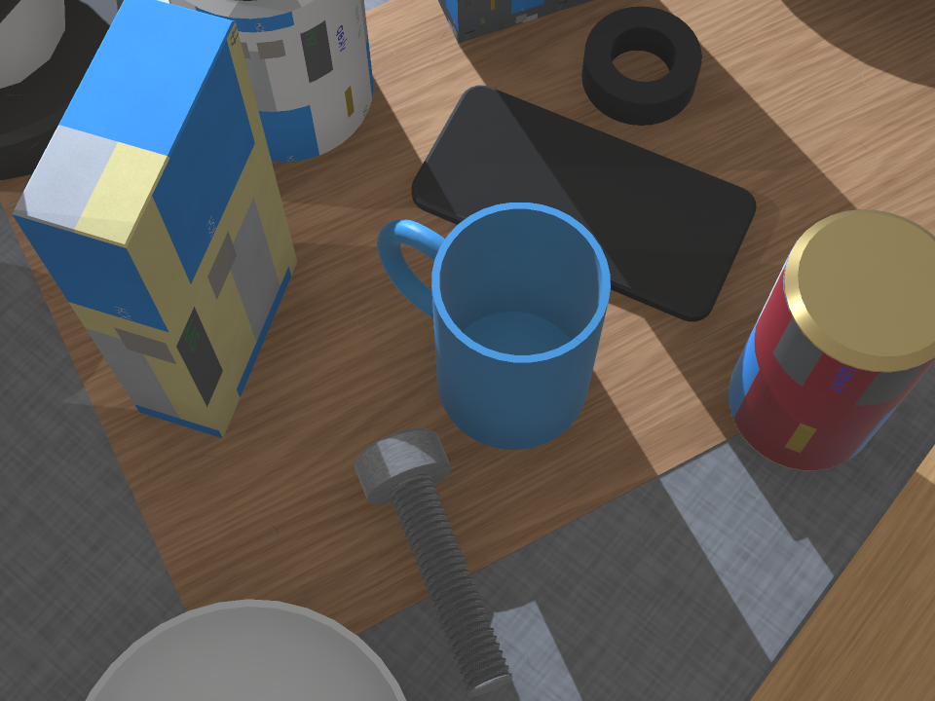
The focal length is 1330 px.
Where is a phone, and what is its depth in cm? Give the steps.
Pixel: (599, 182)
Edges: (437, 138), (732, 262)
Size in pixels = sqrt((732 - 437)^2 + (262 - 138)^2) = 320 px
Actual size ≈ 15.3 cm
Depth = focal length * actual size / size in pixels = 1330 * 15.3 / 320 = 63.6 cm
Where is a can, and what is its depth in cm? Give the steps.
Pixel: (838, 340)
Edges: (765, 304), (920, 379)
Size in pixels = sqrt((920 - 765)^2 + (379 - 304)^2) = 172 px
Actual size ≈ 6.3 cm
Depth = focal length * actual size / size in pixels = 1330 * 6.3 / 172 = 48.7 cm
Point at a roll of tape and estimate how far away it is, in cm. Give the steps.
Pixel: (649, 38)
Edges: (584, 51), (696, 79)
Size in pixels = sqrt((696 - 584)^2 + (79 - 51)^2) = 115 px
Actual size ≈ 5.6 cm
Depth = focal length * actual size / size in pixels = 1330 * 5.6 / 115 = 64.8 cm
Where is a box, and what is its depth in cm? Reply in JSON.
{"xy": [166, 213], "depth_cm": 44.6}
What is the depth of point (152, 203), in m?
0.432
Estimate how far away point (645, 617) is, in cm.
55.8
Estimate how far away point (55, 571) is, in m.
0.566
